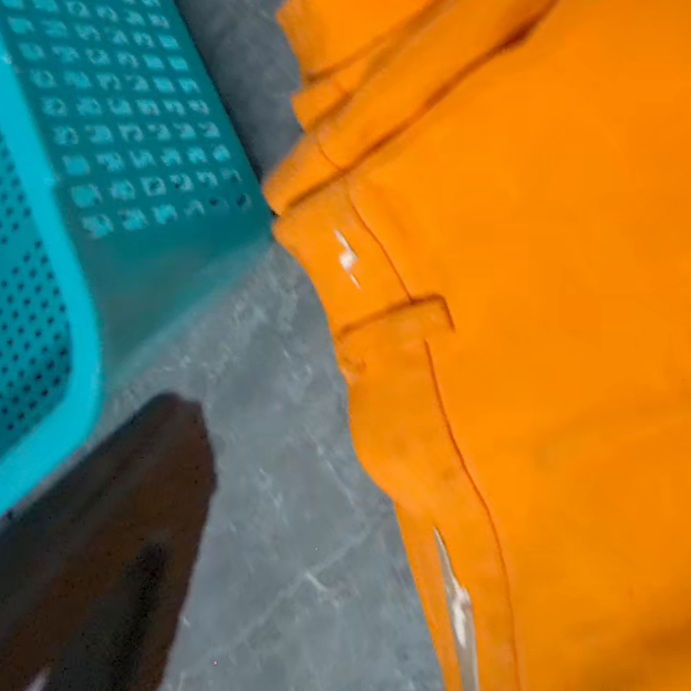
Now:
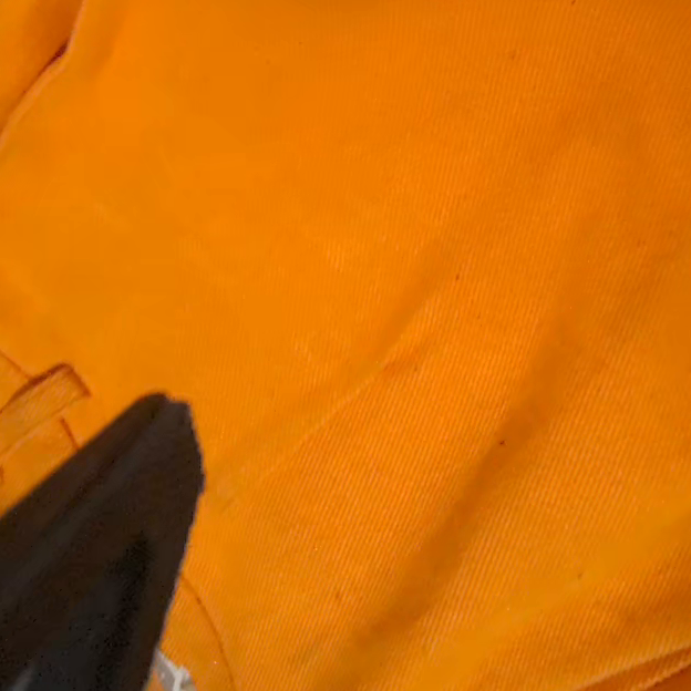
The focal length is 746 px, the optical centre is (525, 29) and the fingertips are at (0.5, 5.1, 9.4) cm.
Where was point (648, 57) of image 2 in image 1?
out of view
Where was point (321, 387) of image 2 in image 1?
[658, 398]
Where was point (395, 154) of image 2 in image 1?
out of view
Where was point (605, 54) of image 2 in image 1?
out of view
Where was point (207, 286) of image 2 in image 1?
[579, 274]
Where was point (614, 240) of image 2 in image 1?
out of view
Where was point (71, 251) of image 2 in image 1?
[474, 206]
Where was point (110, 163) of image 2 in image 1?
[529, 144]
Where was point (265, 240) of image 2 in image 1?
[642, 252]
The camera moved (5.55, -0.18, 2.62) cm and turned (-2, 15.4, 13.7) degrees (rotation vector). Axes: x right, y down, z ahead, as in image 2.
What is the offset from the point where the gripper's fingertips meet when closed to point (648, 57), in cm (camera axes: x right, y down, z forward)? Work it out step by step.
In image 1: out of view, so can't triangulate
Depth ≈ 16.9 cm
Right of the camera = (x − centre x) × depth ÷ focal length = (648 − 525) × 16.9 ÷ 746 = 2.8 cm
Down from the camera = (y − centre y) × depth ÷ focal length = (57 − 29) × 16.9 ÷ 746 = 0.6 cm
From the fingertips = (right, down, depth) − fingertips = (2.8, 0.6, 16.9) − (0.5, 5.1, 9.4) = (2.3, -4.5, 7.5) cm
Is that point where the fingertips would close? no
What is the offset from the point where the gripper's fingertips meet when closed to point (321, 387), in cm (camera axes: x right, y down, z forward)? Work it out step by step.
In image 1: (658, 398)
Lens distortion: small
With the camera's turn undone = (658, 398) rotated by (2, -15.4, -13.7) degrees = (534, 341)
Parallax in x = 534 − 321 = 213 px
Pixels from centre = 534 − 525 = 9 px
Depth = (focal length × move right − pixels from centre × move ahead) ÷ parallax = (746 × 5.55 − 9 × 2.62) ÷ 213 = (4140.3 − 23.58) ÷ 213 = 4116.72 ÷ 213 = 19.3 cm
Right of the camera ≈ -5.3 cm
Down from the camera ≈ 8.6 cm
From the fingertips = (right, down, depth) − fingertips = (-5.3, 8.6, 19.3) − (0.5, 5.1, 9.4) = (-5.8, 3.5, 9.9) cm
Is that point where the fingertips would close? no
